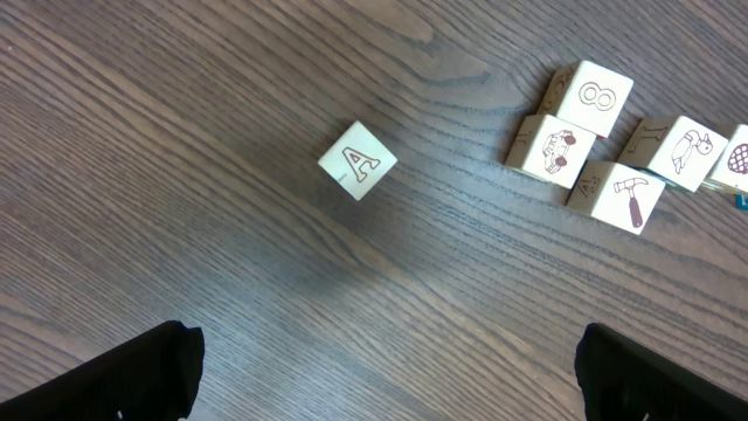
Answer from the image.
Operator: In an unmirrored copy of the camera image, which side of the cream cube near (552,146) would the lettered cube near (673,147) appear on: left or right?
Robot: right
Operator: With a barrier placed midway between the lettered cube near (673,147) and the cream cube near (552,146), which side of it in the image, right or left, would the arm reach to grab the lettered cube near (673,147)?
Robot: right
